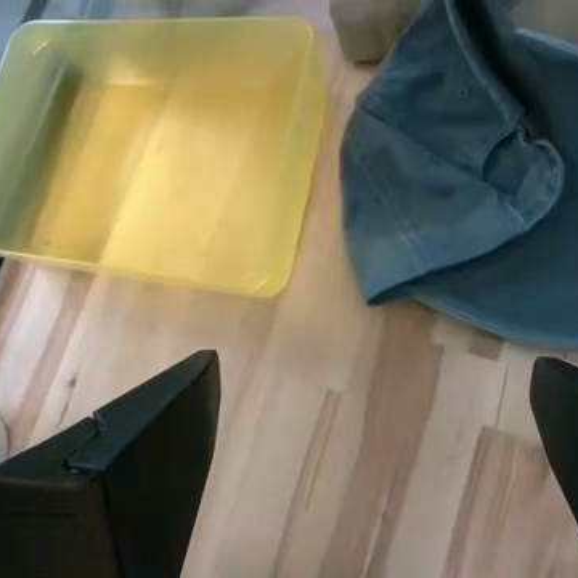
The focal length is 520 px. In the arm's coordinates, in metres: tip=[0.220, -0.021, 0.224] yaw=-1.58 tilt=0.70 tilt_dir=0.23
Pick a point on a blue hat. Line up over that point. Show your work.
Blue hat: at (535, 191)
Going straight down, the gripper lands at: (437, 439)
Gap right in the image: about 0.070 m
Gap up in the image: about 0.144 m
Image right, in the arm's axes = (cos(yaw), sin(yaw)) = (cos(-1.58), sin(-1.58)) = (-0.009, -1.000)
Image up, in the arm's axes = (-sin(yaw), cos(yaw)) = (1.000, -0.009)
Move = gap right * image right + gap up * image up = 0.070 * (-0.009, -1.000) + 0.144 * (1.000, -0.009) = (0.143, -0.071) m
Target = tip + move = (0.220, -0.021) + (0.143, -0.071) = (0.363, -0.092) m
Distance to move = sqrt(0.143^2 + (-0.071)^2) = 0.160 m
Lined up to begin with (within 0.02 m)? 0.160 >= 0.02, so no
